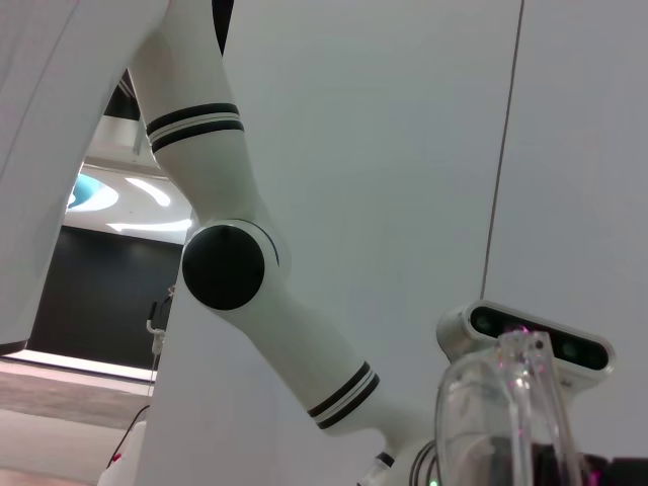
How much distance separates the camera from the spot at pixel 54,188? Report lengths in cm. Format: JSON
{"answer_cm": 28.6}
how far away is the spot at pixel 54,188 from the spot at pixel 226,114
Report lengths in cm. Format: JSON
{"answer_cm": 17.9}
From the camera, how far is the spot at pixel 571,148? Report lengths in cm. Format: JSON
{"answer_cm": 78.4}
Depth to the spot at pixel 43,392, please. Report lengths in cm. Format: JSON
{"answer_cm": 425.7}
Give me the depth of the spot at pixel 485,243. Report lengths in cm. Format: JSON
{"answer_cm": 76.9}
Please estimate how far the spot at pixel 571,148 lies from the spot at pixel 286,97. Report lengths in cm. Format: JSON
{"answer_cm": 37.2}
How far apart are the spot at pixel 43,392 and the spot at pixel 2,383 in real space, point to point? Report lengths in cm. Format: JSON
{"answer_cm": 28.2}
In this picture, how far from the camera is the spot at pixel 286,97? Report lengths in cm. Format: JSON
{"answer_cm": 80.6}
